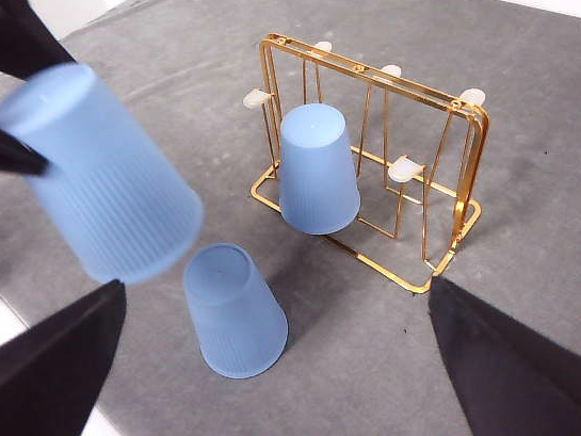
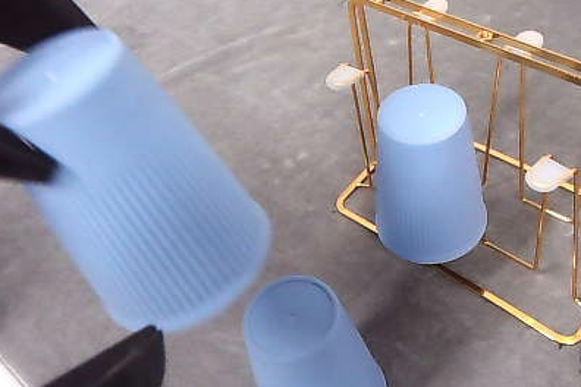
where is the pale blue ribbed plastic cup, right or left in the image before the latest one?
left

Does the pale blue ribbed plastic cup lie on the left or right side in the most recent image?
left

